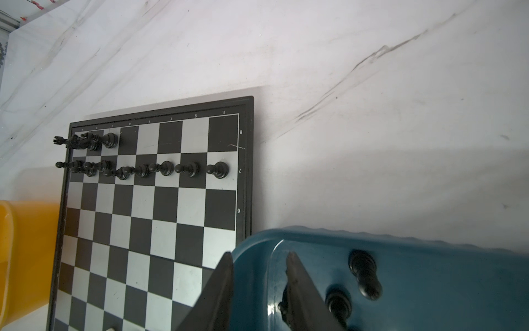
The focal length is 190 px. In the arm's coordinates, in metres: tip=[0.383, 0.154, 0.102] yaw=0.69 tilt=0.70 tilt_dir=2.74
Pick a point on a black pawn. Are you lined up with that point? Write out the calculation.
Black pawn: at (217, 169)
Where the gripper would land, going straight down: (289, 226)
Gap right in the image ≈ -0.060 m
Gap up in the image ≈ 0.050 m
Image right, in the arm's axes = (cos(yaw), sin(yaw)) = (cos(0.69), sin(0.69)) = (0.771, 0.637)
Image up, in the arm's axes = (-sin(yaw), cos(yaw)) = (-0.637, 0.771)
Move = gap right × image right + gap up × image up = -0.060 × (0.771, 0.637) + 0.050 × (-0.637, 0.771) = (-0.078, 0.000) m
New position = tip + move = (0.383, 0.154) + (-0.078, 0.000) = (0.305, 0.154) m
Distance to move = √((-0.078)² + 0.000²) = 0.078 m
Lined up (within 0.02 m)? 0.078 ≥ 0.02, so no
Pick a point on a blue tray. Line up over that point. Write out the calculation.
Blue tray: at (450, 286)
Where the gripper would land, going straight down: (289, 226)
Gap right in the image ≈ 0.113 m
Gap up in the image ≈ -0.031 m
Image right, in the arm's axes = (cos(yaw), sin(yaw)) = (cos(0.69), sin(0.69)) = (0.771, 0.637)
Image up, in the arm's axes = (-sin(yaw), cos(yaw)) = (-0.637, 0.771)
Move = gap right × image right + gap up × image up = 0.113 × (0.771, 0.637) + (-0.031) × (-0.637, 0.771) = (0.107, 0.048) m
New position = tip + move = (0.383, 0.154) + (0.107, 0.048) = (0.490, 0.202) m
Distance to move = √(0.107² + 0.048²) = 0.117 m
Lined up to begin with (within 0.02 m)? 0.117 ≥ 0.02, so no
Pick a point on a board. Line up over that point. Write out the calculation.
Board: at (146, 233)
Where the gripper would land, going straight down: (289, 226)
Gap right in the image ≈ -0.164 m
Gap up in the image ≈ -0.015 m
Image right, in the arm's axes = (cos(yaw), sin(yaw)) = (cos(0.69), sin(0.69)) = (0.771, 0.637)
Image up, in the arm's axes = (-sin(yaw), cos(yaw)) = (-0.637, 0.771)
Move = gap right × image right + gap up × image up = -0.164 × (0.771, 0.637) + (-0.015) × (-0.637, 0.771) = (-0.117, -0.116) m
New position = tip + move = (0.383, 0.154) + (-0.117, -0.116) = (0.266, 0.038) m
Distance to move = √((-0.117)² + (-0.116)²) = 0.165 m
Lined up to begin with (within 0.02 m)? 0.165 ≥ 0.02, so no
